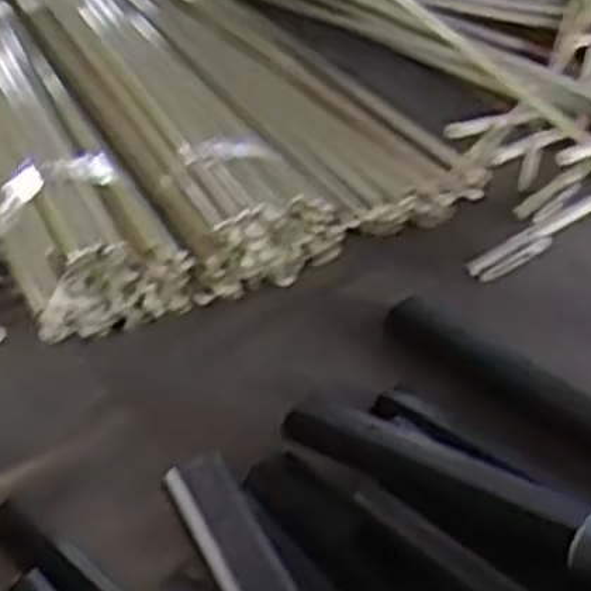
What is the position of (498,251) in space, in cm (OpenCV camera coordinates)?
(20.1, -4.4, 100.2)

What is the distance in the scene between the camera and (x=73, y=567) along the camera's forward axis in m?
0.66

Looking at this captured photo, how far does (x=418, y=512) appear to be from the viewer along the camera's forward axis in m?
0.68

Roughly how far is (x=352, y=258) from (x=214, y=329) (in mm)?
167

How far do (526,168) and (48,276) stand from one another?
0.50 metres

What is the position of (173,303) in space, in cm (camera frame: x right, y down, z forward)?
(-11.3, 0.7, 93.2)

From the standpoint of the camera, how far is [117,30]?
3.825 feet

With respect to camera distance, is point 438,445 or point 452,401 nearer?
point 438,445

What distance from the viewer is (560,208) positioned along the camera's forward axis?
1.02 metres

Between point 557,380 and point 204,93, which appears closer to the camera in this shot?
point 557,380

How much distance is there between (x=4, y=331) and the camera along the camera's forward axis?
2.843ft

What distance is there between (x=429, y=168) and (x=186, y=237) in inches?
11.11

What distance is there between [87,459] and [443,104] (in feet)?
2.06

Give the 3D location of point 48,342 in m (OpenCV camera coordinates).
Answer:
(-0.214, 0.041, 0.864)

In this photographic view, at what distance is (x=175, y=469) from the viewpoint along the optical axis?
71.6 centimetres

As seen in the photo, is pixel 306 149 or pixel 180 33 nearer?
pixel 306 149

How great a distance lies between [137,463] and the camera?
0.74 m

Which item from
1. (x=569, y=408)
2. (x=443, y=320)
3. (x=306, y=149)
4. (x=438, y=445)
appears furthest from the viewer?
(x=306, y=149)

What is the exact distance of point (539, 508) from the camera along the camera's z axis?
0.67 m

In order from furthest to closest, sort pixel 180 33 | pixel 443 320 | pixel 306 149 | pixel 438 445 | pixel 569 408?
pixel 180 33 → pixel 306 149 → pixel 443 320 → pixel 569 408 → pixel 438 445

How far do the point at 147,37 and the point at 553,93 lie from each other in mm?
466

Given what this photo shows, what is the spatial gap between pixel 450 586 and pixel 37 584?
26.8cm

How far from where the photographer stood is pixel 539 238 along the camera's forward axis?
0.99 m
